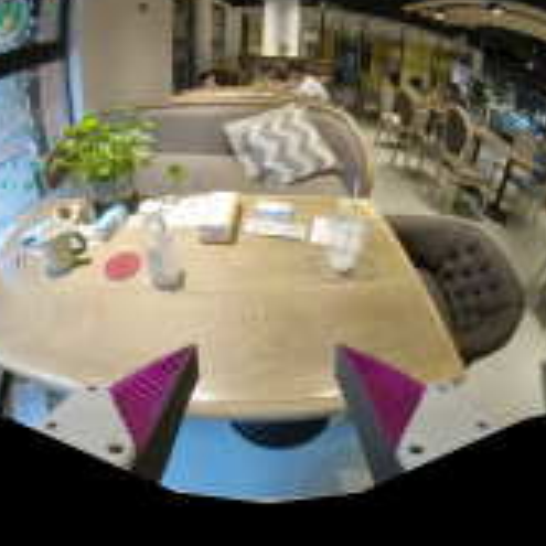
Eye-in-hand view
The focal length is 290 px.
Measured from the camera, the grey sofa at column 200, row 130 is 1.51 meters away.
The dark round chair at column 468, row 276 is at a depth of 0.83 meters.
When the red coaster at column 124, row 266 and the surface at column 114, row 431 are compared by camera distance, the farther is the red coaster at column 124, row 266.
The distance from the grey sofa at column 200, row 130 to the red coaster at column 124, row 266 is 1.24 meters.
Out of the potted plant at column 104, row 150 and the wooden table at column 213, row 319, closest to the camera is the wooden table.
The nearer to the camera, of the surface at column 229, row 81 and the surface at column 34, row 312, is the surface at column 34, row 312.
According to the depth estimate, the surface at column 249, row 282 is 0.57 meters from the camera.
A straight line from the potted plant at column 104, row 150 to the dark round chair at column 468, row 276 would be 1.19 meters long.
